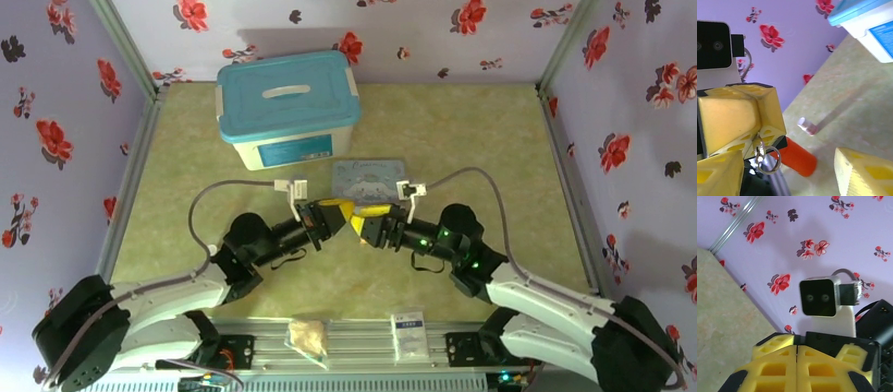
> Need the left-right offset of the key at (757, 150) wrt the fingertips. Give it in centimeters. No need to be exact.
Left 2 cm.
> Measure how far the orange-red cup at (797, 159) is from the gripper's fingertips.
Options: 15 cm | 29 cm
29 cm
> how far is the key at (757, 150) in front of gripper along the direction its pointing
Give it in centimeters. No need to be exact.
1 cm.
